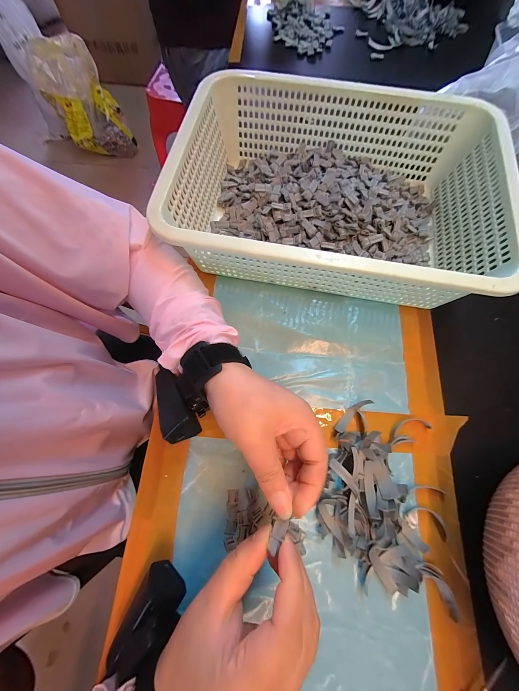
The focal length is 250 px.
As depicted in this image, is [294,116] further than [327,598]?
Yes

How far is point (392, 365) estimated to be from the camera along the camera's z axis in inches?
11.71

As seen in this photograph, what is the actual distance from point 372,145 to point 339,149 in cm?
4.4

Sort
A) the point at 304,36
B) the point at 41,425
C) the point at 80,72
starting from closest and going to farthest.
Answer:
the point at 41,425 → the point at 304,36 → the point at 80,72

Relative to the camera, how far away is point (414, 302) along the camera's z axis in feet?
0.978

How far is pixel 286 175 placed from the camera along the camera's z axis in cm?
32.6

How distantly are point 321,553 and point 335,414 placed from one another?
0.134 meters

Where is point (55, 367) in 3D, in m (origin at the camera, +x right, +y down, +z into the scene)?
(-0.182, 0.020, 0.219)

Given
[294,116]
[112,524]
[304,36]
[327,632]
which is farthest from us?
[304,36]

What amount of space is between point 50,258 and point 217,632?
11.39 inches

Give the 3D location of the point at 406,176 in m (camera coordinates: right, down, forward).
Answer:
(0.223, -0.256, 0.373)

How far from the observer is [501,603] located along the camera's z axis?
0.199m

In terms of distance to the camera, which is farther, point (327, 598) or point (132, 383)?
point (132, 383)

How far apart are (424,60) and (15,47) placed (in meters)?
1.620

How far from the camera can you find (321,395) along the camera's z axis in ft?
0.940

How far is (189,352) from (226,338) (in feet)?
0.118

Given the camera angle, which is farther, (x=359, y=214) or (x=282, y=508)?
(x=359, y=214)

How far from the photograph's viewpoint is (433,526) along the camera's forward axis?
24.8cm

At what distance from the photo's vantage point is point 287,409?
0.188 metres

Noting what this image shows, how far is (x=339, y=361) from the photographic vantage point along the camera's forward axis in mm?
296

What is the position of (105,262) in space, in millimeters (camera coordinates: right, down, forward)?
(-146, -79, 232)

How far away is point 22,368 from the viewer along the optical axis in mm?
194
